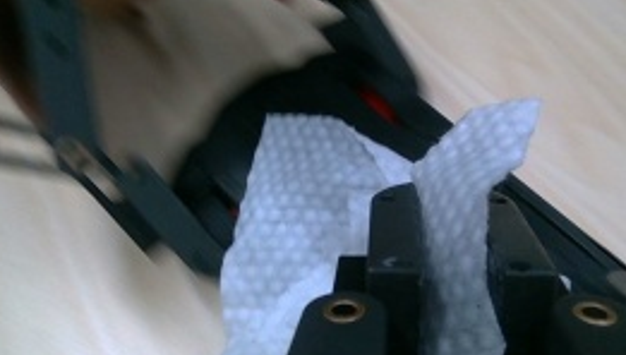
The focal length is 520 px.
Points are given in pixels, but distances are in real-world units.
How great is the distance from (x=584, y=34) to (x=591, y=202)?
8.3 cm

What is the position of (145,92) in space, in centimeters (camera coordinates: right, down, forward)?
(-5.9, -3.0, 19.6)

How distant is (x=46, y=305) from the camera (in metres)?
0.153

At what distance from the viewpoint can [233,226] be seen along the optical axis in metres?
0.116

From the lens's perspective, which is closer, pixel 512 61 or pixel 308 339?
pixel 308 339

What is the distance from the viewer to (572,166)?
168mm

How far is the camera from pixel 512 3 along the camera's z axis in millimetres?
215

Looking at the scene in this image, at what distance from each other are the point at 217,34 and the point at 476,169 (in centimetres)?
15.3

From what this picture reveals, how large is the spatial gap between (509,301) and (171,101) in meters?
0.153

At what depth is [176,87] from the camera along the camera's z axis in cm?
19.6

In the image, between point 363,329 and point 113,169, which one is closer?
point 363,329

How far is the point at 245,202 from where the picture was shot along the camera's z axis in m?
0.113

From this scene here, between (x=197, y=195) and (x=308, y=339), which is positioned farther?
(x=197, y=195)

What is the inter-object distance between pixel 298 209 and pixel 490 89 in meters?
0.115

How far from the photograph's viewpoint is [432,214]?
0.087 metres

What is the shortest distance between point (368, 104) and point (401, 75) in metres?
0.015

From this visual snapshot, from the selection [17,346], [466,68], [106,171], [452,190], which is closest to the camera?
[452,190]

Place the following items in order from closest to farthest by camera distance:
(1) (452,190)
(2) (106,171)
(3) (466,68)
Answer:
(1) (452,190) < (2) (106,171) < (3) (466,68)

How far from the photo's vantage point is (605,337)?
0.189 feet

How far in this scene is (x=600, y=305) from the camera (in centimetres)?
6.3

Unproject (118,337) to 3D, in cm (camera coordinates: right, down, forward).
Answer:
(-5.1, 4.3, 14.7)

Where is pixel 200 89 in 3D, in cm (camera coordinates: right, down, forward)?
(-3.9, -3.1, 19.5)

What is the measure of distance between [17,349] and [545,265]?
0.138m
